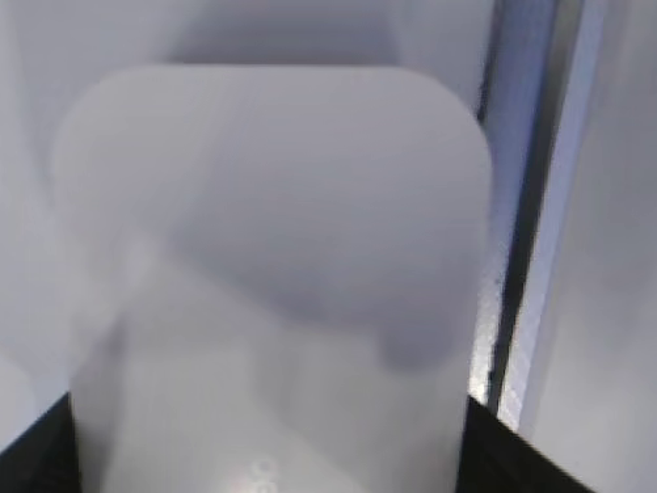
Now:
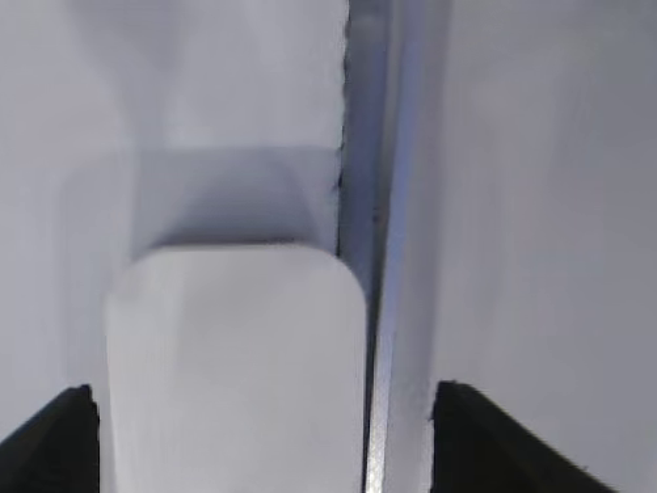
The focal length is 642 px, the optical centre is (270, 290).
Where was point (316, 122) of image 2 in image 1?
out of view
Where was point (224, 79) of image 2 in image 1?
out of view
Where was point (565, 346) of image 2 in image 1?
out of view
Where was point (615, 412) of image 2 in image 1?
out of view
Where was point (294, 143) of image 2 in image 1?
out of view
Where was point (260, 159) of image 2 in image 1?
out of view
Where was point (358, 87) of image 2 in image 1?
out of view
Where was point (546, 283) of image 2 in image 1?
out of view
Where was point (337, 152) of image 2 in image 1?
out of view
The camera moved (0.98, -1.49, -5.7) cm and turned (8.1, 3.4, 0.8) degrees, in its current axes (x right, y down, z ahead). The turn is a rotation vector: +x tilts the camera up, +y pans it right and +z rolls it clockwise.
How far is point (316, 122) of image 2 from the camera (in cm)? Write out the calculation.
Match in image 1: out of view, so can't triangulate
Estimated depth ≈ 17.2 cm
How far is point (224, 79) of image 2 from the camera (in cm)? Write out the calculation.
Match in image 1: out of view, so can't triangulate
Estimated depth ≈ 16.7 cm
